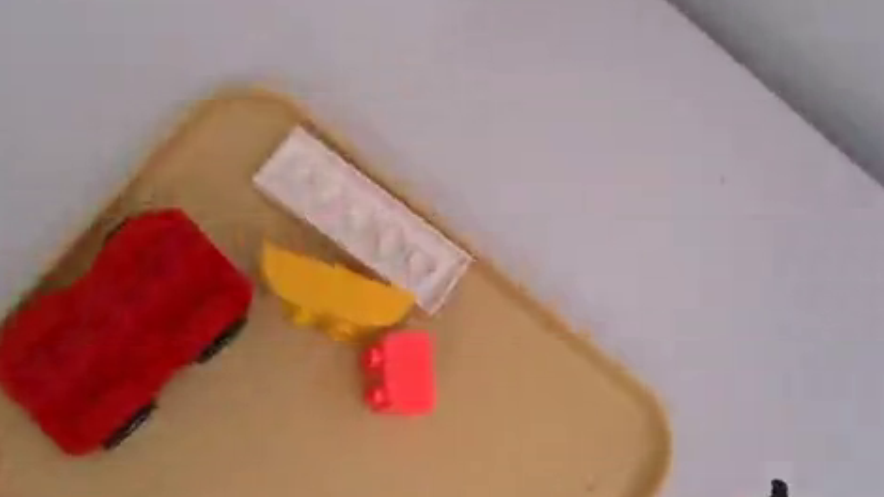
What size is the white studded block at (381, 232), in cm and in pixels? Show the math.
True size ≈ 9.8 cm
Endpoints: (273, 153), (454, 285)
Size in pixels = √((454 − 273)² + (285 − 153)²) = 224 px
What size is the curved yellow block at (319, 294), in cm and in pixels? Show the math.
True size ≈ 5.6 cm
Endpoints: (264, 274), (395, 323)
Size in pixels = √((395 − 264)² + (323 − 274)²) = 140 px
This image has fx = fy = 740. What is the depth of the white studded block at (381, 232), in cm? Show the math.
Depth = focal length × true size ÷ size in pixels = 740 × 9.8 ÷ 224 = 32.4 cm
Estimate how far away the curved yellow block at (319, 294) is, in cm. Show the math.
Depth = focal length × true size ÷ size in pixels = 740 × 5.6 ÷ 140 = 29.6 cm
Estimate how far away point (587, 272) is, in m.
0.35
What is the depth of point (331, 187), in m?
0.32
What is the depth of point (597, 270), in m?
0.35
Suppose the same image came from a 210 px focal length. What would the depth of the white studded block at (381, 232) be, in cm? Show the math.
Depth = focal length × true size ÷ size in pixels = 210 × 9.8 ÷ 224 = 9.2 cm
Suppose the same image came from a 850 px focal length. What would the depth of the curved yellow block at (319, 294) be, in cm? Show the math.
Depth = focal length × true size ÷ size in pixels = 850 × 5.6 ÷ 140 = 34.0 cm
